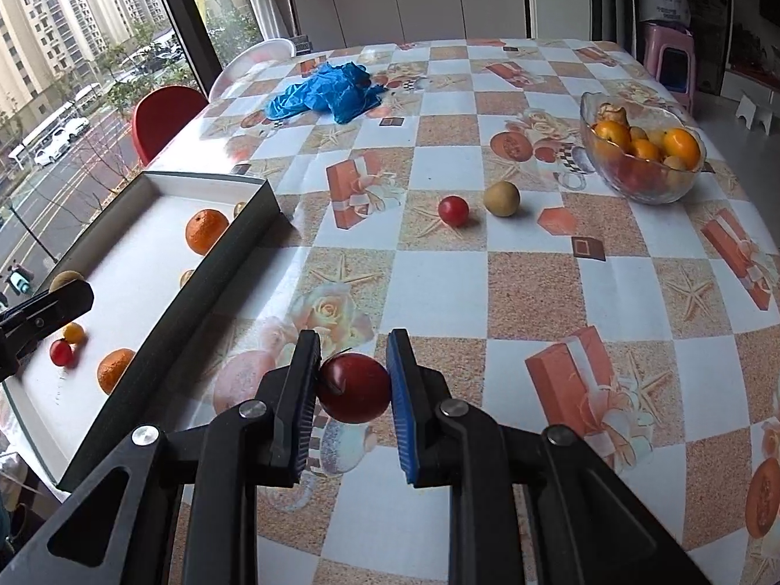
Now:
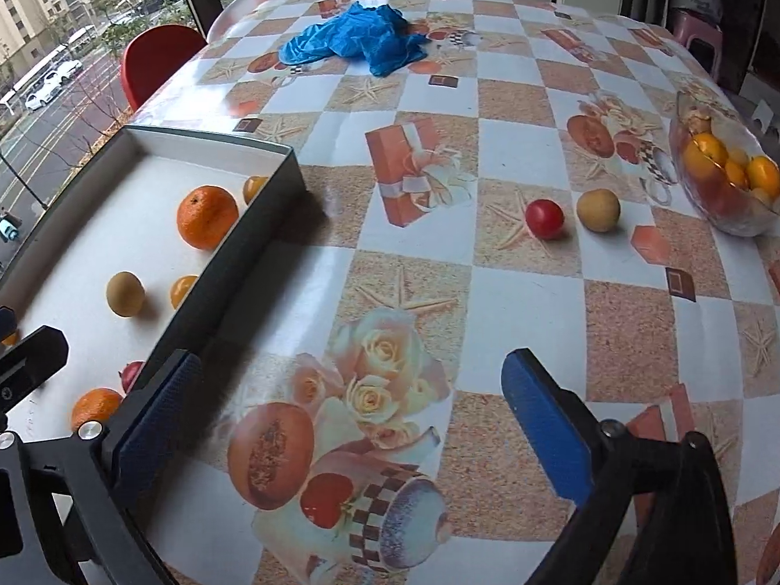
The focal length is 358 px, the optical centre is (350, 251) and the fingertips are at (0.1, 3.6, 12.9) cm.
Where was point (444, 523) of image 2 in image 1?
[370, 434]
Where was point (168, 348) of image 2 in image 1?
[174, 316]
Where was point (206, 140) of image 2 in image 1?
[206, 179]
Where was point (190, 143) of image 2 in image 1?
[194, 183]
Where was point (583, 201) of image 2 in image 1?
[487, 194]
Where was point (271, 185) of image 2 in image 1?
[250, 205]
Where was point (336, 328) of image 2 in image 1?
[294, 298]
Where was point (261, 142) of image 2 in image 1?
[245, 177]
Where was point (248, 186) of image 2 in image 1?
[237, 209]
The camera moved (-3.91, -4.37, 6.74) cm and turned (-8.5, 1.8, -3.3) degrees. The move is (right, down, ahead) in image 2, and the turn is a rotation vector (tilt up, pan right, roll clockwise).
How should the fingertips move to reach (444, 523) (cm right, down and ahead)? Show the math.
In image 1: (370, 434)
Lens distortion: too large to triangulate
Depth ≈ 11.3 cm
Right of the camera ≈ 3.9 cm
Down from the camera ≈ 11.2 cm
From the fingertips = (right, down, depth) − fingertips = (3.9, 11.2, 11.3) − (0.1, 3.6, 12.9) = (3.8, 7.6, -1.6) cm
Between the fingers? no
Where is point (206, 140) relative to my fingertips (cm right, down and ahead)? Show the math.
In image 1: (206, 179)
Lens distortion: too large to triangulate
Depth ≈ 24.0 cm
Right of the camera ≈ -10.7 cm
Down from the camera ≈ -8.2 cm
From the fingertips = (right, down, depth) − fingertips = (-10.7, -8.2, 24.0) − (0.1, 3.6, 12.9) = (-10.8, -11.8, 11.1) cm
Between the fingers? no
